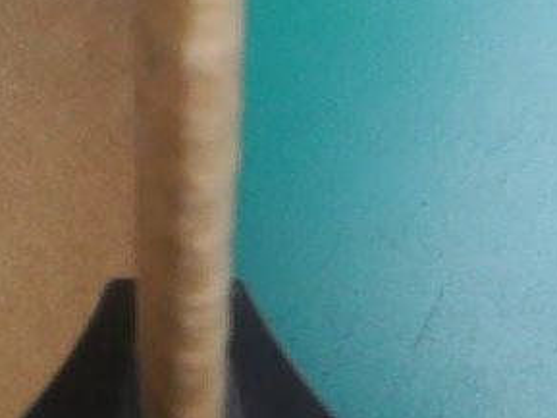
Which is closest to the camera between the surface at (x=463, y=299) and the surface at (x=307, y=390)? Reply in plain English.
The surface at (x=307, y=390) is in front.
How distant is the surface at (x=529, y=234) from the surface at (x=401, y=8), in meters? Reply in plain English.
Best guess: 0.123 meters.
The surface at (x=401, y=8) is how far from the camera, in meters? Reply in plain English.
0.455 meters, roughly.
